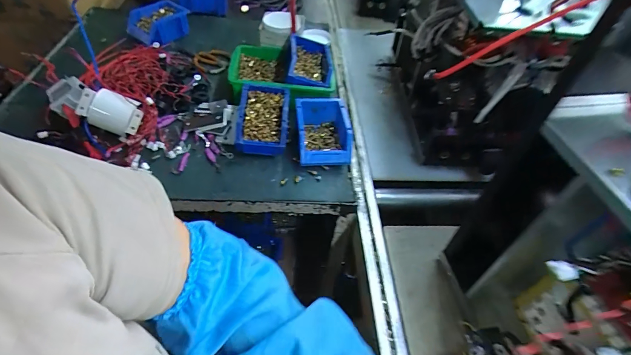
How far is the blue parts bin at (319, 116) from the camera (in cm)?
75.5
